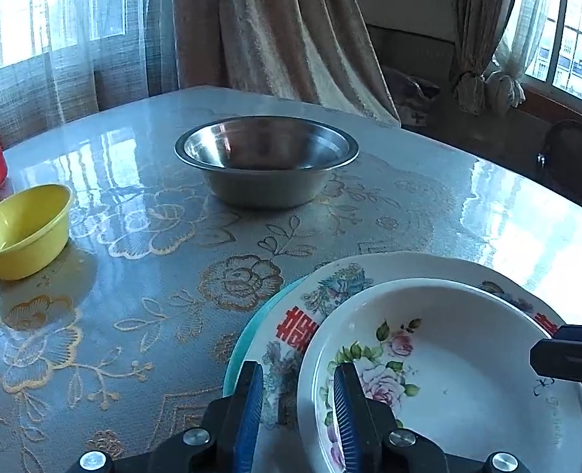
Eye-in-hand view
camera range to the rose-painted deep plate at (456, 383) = 5.9in.
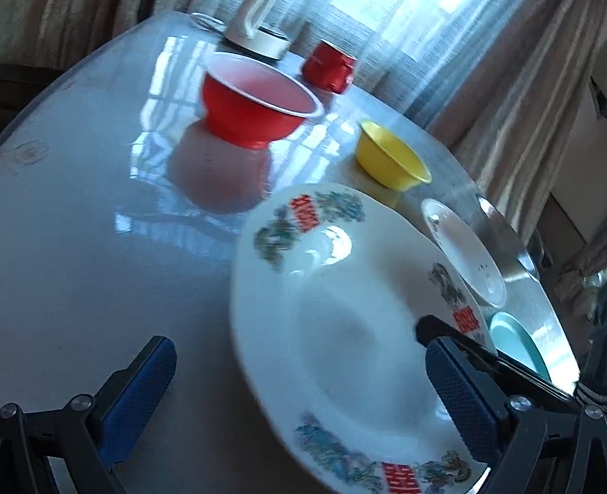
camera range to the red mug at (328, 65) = 18.3in.
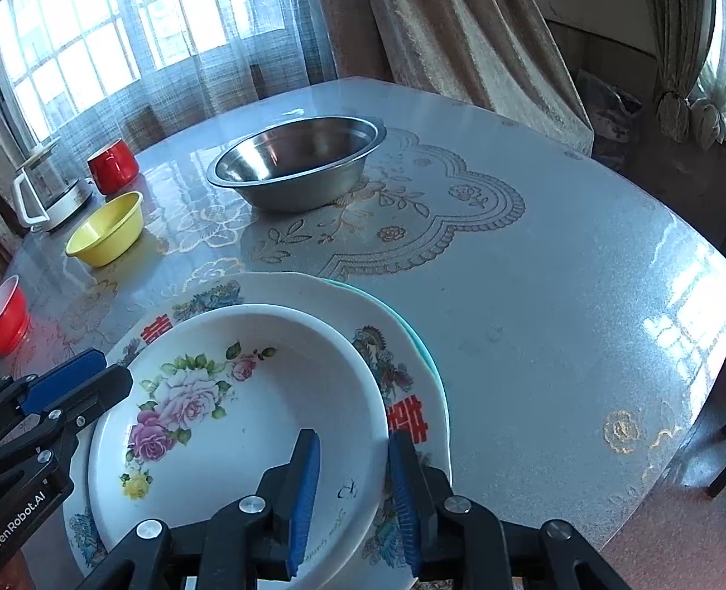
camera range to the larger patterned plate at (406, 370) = 5.4in.
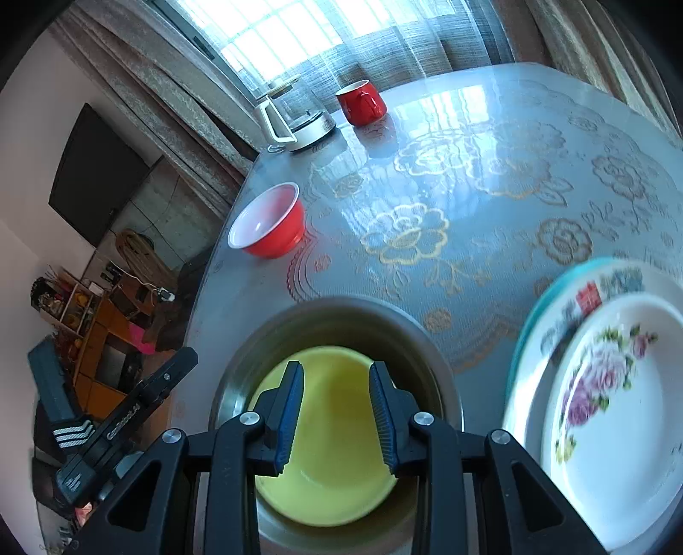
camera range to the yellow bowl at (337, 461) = 6.2in.
